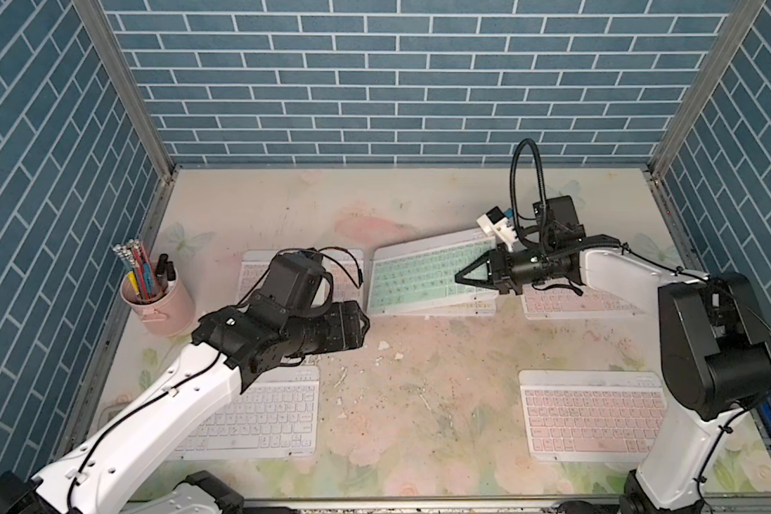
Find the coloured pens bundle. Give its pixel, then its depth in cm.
(148, 283), 88.4 cm
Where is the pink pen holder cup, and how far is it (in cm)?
(171, 314), 90.8 cm
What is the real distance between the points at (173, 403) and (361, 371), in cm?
47.1
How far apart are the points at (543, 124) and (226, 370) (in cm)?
91.0
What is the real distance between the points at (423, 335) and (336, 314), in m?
0.307
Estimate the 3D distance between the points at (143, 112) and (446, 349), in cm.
81.3
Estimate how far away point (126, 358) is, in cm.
93.3
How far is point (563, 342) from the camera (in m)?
0.962
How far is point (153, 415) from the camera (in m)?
0.469
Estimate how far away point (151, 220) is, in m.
1.197
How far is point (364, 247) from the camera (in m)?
1.077
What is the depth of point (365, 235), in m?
1.114
